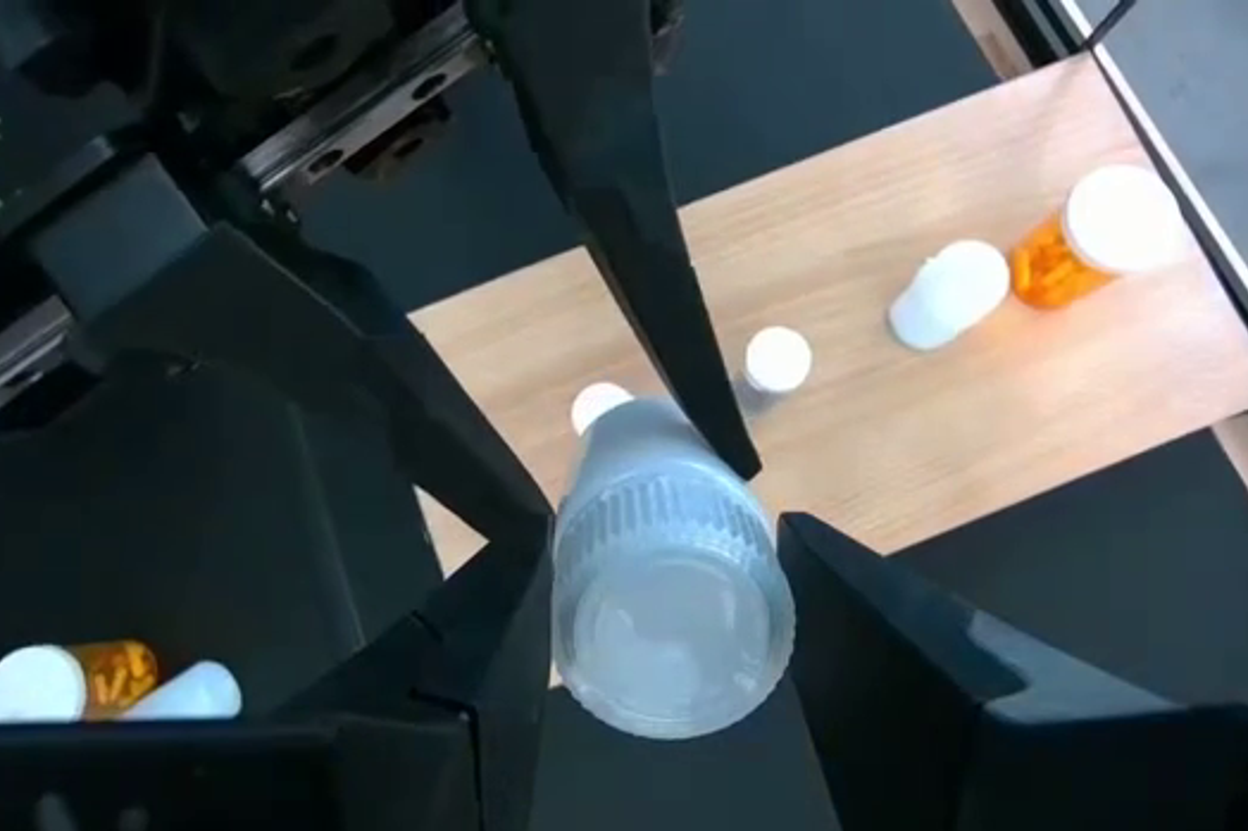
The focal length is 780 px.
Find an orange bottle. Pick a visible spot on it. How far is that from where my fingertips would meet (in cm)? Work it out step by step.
Where the fingertips would meet: at (684, 556), depth ~ 10.9 cm
Orange bottle: at (1068, 251), depth ~ 32.7 cm
Forward = object depth - fingertip depth = 32.7 - 10.9 = 21.8 cm
Right of the fingertips ~ 18.5 cm
Down from the fingertips ~ -9.2 cm
Total distance = sqrt(forward**2 + right**2 + down**2) = sqrt(21.8**2 + 18.5**2 + (-9.2)**2) = 30.0 cm
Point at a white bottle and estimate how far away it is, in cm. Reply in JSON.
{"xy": [949, 291], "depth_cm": 32.0}
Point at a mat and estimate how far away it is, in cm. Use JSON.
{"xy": [163, 513], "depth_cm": 43.1}
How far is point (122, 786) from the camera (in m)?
0.034
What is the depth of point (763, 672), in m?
0.098
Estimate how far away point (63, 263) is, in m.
0.099
